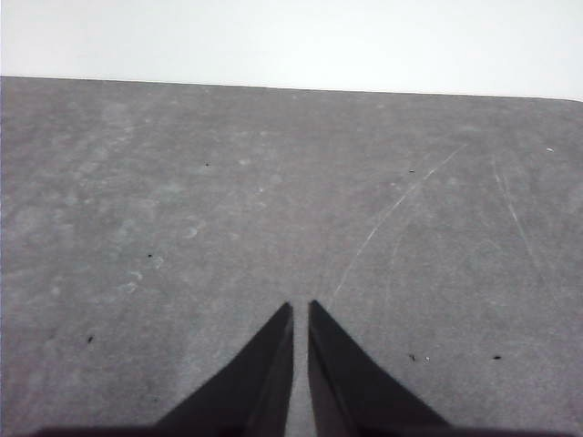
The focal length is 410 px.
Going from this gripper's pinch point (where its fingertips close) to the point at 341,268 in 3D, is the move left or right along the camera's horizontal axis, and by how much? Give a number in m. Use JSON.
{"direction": "right", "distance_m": 0.032}

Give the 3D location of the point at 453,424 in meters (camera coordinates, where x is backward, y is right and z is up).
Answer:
(-0.216, 0.081, -0.109)

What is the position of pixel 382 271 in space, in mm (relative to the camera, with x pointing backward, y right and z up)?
(-314, 64, -42)

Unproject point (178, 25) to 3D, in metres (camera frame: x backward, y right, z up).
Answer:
(-0.623, -0.181, 0.291)

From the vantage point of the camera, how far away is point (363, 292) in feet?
0.966

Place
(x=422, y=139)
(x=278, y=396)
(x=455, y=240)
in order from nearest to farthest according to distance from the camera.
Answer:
1. (x=278, y=396)
2. (x=455, y=240)
3. (x=422, y=139)

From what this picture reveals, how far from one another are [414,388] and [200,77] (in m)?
0.584

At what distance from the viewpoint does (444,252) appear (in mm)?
338

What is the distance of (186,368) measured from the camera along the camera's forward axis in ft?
0.778

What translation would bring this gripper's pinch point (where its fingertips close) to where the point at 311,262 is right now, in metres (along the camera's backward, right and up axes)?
(-0.197, 0.009, -0.006)

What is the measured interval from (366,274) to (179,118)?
1.194 ft

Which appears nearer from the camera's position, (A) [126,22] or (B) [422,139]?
(B) [422,139]

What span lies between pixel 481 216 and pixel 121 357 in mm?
323

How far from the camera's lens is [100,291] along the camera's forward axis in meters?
0.283

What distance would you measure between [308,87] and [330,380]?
0.641 meters

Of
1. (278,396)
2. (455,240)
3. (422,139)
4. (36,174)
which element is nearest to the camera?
(278,396)

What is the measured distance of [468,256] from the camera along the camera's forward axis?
1.101 ft

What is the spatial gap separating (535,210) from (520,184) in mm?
52

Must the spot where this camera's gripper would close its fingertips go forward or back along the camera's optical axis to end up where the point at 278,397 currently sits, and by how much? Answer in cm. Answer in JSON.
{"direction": "back", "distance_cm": 3.2}

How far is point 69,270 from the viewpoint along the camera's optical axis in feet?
0.978

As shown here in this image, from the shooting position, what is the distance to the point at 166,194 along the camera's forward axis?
0.392 metres

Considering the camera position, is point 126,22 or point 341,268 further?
point 126,22

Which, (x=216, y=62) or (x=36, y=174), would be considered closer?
(x=36, y=174)

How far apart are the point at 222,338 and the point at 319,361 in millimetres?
173

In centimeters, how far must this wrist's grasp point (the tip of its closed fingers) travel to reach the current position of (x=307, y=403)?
12.1

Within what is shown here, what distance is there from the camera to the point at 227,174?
43.1 centimetres

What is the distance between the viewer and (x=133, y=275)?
0.298 metres
